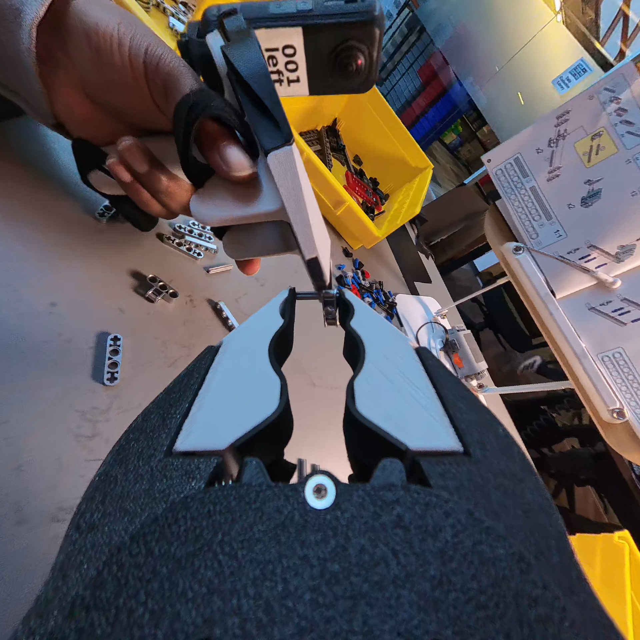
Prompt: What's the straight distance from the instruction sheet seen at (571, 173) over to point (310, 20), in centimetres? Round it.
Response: 29

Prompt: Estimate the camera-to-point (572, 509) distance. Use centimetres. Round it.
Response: 203

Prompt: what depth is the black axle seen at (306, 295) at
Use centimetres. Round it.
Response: 14

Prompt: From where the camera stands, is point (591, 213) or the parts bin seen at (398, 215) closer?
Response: point (591, 213)

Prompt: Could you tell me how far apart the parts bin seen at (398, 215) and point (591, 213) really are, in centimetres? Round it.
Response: 20

